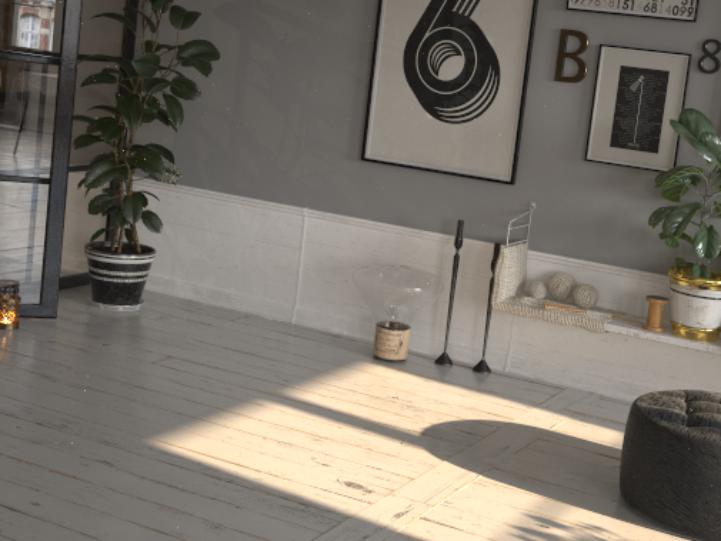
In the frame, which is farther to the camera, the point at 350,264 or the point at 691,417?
the point at 350,264

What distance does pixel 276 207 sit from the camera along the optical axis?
649cm

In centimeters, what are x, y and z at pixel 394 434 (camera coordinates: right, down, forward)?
(13, 63, 487)

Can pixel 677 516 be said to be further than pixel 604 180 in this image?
No

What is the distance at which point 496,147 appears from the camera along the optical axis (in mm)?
5876

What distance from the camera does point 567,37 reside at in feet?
18.6

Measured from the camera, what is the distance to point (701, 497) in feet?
13.3

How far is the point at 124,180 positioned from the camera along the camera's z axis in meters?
6.50

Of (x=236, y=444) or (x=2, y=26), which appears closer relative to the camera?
(x=236, y=444)

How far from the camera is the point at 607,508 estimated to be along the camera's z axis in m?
4.31

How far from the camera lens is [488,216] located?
596cm

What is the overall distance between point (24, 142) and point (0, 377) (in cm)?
128

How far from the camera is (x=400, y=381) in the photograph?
5.62 m

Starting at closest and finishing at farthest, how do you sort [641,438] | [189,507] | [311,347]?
1. [189,507]
2. [641,438]
3. [311,347]

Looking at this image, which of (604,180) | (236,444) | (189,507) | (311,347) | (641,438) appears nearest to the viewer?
(189,507)

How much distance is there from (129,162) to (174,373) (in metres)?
1.17

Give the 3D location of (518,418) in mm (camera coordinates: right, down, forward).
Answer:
(657, 612, 5244)

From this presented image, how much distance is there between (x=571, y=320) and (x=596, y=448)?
0.72m

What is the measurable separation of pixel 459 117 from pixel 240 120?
125cm

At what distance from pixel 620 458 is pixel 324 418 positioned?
3.78 ft

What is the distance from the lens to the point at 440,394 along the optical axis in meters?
5.48

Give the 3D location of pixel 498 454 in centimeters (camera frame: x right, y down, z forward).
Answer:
(52, 69, 476)

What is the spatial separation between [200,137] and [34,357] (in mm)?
1759
